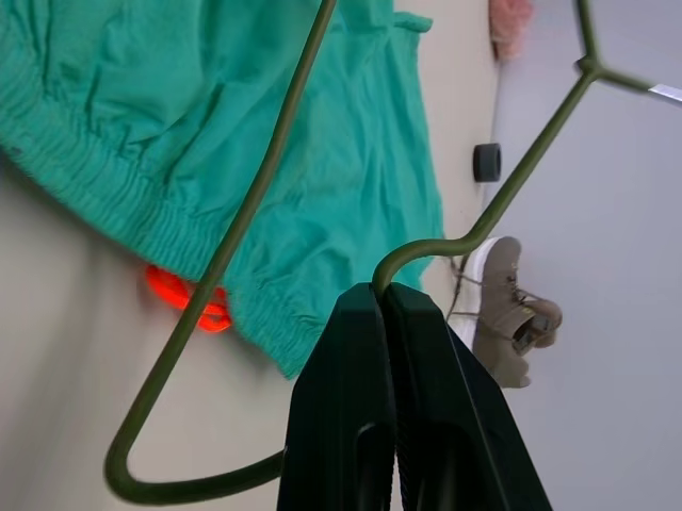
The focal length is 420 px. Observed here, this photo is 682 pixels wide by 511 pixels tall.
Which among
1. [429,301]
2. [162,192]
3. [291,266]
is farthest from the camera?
[291,266]

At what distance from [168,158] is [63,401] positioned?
0.296 feet

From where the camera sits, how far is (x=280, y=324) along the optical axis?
0.682 ft

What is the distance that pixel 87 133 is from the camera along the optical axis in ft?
0.406

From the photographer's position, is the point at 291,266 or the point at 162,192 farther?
the point at 291,266

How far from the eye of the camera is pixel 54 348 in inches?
5.25

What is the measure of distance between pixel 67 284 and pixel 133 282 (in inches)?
0.95

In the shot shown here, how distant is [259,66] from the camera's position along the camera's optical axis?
0.608ft

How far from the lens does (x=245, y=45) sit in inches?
7.09

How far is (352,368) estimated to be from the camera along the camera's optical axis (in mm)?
64

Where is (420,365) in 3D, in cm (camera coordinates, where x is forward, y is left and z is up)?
(6.5, -1.3, -1.7)

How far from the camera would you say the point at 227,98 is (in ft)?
0.560

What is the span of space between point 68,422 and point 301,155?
0.496 ft

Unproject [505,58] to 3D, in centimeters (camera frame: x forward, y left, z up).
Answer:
(73.6, -29.9, 35.0)

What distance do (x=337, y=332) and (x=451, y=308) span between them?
546 millimetres

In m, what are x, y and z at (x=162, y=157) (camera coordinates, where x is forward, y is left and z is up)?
(0.148, 0.062, 0.035)

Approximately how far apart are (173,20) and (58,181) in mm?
74

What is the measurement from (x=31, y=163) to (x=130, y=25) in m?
0.057

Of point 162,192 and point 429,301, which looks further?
point 162,192

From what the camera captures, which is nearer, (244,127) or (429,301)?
(429,301)

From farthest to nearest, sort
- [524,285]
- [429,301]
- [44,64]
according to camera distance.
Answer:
[524,285], [44,64], [429,301]

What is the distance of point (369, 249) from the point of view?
0.987ft

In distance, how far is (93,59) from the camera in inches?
4.93
